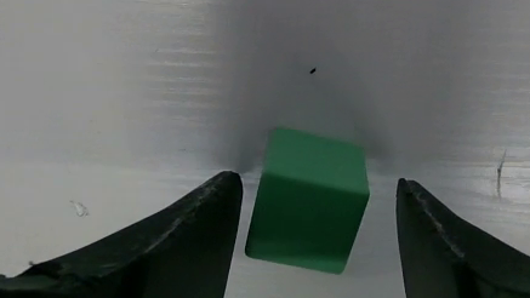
the green cube separation from fingertips	2.1 centimeters
